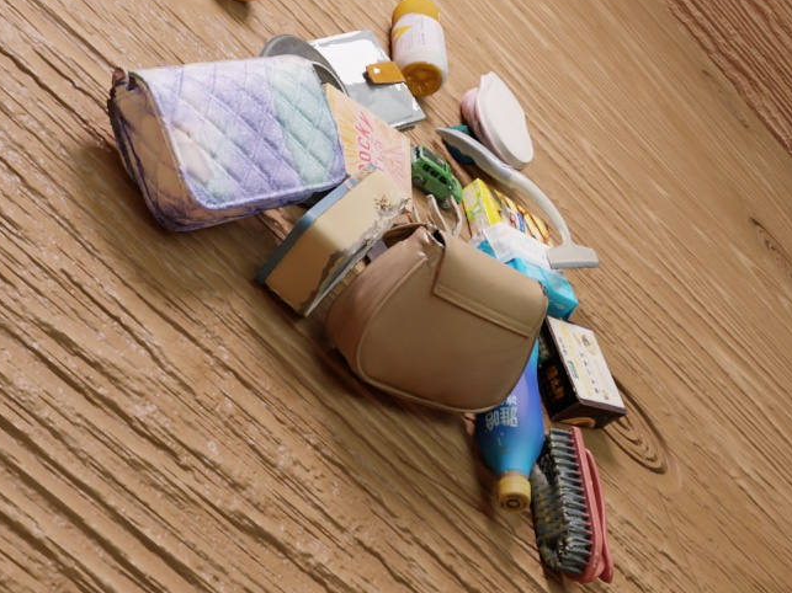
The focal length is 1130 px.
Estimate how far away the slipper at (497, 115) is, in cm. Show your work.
Edges: (470, 89), (531, 162)
Real size parallel to the image plane ≈ 12.6 cm
Size in pixels = √((531 - 470)² + (162 - 89)²) = 95 px
Distance = focal length × real size / size in pixels = 1130 × 12.6 / 95 = 149.9 cm
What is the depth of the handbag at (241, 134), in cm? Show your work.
Edges: (116, 143), (342, 144)
Real size parallel to the image plane ≈ 18.9 cm
Size in pixels = √((342 - 116)² + (144 - 143)²) = 226 px
Distance = focal length × real size / size in pixels = 1130 × 18.9 / 226 = 94.5 cm
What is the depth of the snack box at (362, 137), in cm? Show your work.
Edges: (324, 85), (407, 206)
Real size parallel to the image plane ≈ 14.6 cm
Size in pixels = √((407 - 324)² + (206 - 85)²) = 147 px
Distance = focal length × real size / size in pixels = 1130 × 14.6 / 147 = 112.2 cm
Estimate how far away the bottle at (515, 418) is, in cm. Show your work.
Edges: (536, 343), (511, 511)
Real size parallel to the image plane ≈ 16.2 cm
Size in pixels = √((536 - 511)² + (511 - 343)²) = 170 px
Distance = focal length × real size / size in pixels = 1130 × 16.2 / 170 = 107.7 cm
